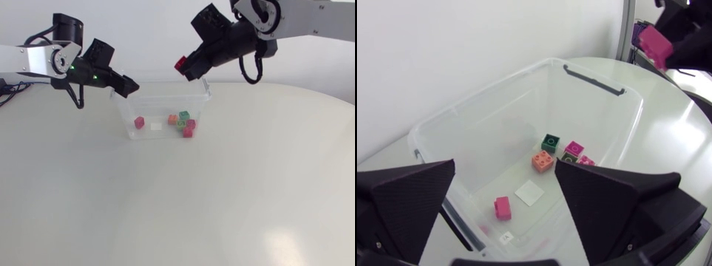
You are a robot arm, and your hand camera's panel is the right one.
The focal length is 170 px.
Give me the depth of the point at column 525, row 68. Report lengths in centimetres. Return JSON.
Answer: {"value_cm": 25.7}
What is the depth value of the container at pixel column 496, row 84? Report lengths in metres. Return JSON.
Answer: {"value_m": 0.224}
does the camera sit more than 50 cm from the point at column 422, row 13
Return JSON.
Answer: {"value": false}
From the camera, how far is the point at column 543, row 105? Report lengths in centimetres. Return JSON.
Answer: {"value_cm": 33.1}
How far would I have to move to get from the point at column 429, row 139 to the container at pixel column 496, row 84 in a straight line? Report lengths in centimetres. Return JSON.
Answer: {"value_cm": 11.7}
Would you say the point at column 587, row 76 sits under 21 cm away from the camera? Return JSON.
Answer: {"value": false}
